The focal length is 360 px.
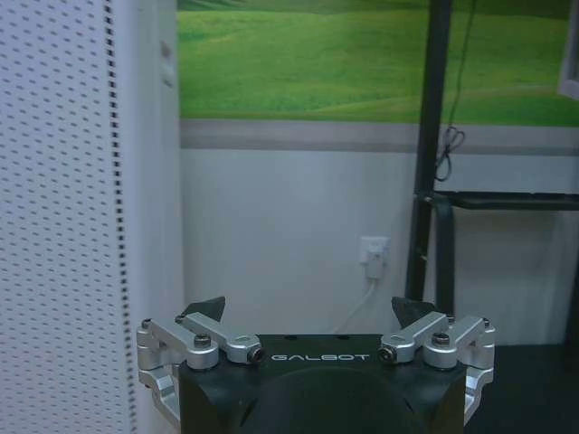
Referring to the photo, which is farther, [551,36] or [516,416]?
[551,36]

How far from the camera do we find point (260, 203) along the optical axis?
1.051m

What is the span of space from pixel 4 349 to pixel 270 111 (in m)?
0.784

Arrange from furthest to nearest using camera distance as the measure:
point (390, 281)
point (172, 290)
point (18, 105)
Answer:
point (390, 281)
point (172, 290)
point (18, 105)

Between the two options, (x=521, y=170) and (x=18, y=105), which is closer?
(x=18, y=105)

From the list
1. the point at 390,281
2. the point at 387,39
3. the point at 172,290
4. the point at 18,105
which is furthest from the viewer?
the point at 390,281

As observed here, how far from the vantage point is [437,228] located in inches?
32.35

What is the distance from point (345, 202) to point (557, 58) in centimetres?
72.6

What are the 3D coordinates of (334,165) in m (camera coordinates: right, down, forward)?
(0.124, -0.162, 1.037)

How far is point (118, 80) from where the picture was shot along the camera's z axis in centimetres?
49.3

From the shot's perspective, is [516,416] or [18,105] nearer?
[18,105]

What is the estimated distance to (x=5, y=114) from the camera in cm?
48.4

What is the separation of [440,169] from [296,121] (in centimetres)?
44.9

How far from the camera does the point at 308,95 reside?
99.7 centimetres

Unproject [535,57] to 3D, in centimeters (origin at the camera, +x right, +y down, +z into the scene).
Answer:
(69.1, -46.6, 100.0)

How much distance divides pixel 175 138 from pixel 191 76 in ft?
1.118

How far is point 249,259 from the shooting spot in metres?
1.083

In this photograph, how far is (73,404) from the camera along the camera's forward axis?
0.573 meters

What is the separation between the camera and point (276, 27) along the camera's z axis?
96.1cm

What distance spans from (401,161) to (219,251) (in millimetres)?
603

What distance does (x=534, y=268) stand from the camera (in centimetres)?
112.2

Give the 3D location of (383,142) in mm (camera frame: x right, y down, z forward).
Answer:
(265, -230, 1030)

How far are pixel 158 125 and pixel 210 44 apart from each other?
0.467 meters
